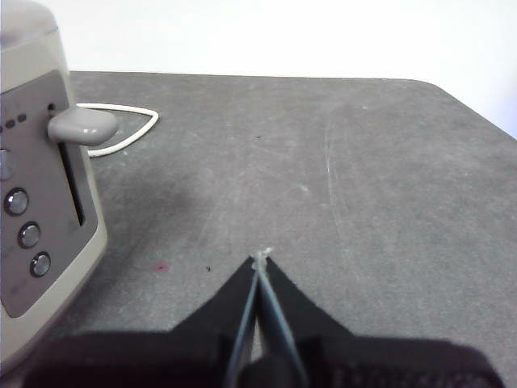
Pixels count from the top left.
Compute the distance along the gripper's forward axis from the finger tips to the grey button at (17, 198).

5 cm

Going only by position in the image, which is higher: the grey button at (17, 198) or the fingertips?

the grey button at (17, 198)

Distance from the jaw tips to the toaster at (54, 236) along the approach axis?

7 cm

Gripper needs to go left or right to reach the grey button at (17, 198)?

left

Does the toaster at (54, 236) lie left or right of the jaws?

left

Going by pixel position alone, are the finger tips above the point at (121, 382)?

yes

